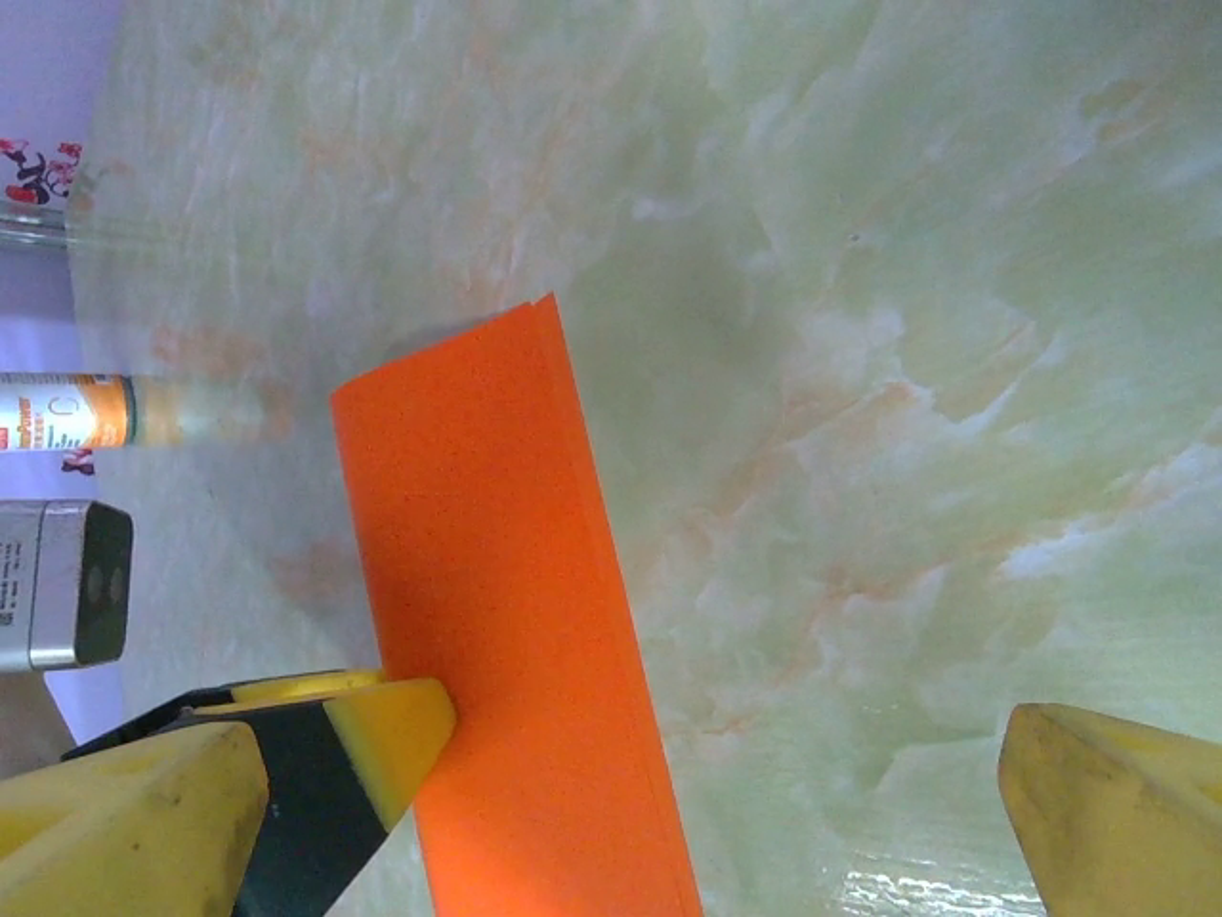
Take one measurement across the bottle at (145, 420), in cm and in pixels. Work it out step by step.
Actual size ≈ 4.7 cm
Endpoints: (145, 377), (145, 444)
Apparent size = 444 − 377 = 67 px
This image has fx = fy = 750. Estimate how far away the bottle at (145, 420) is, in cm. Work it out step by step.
Depth = focal length × actual size ÷ apparent size = 750 × 4.7 ÷ 67 = 52.6 cm
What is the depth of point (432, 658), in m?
0.233
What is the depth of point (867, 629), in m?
0.139
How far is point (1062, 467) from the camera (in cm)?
11.4
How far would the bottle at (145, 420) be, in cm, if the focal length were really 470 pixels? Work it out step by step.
Depth = focal length × actual size ÷ apparent size = 470 × 4.7 ÷ 67 = 33.0 cm
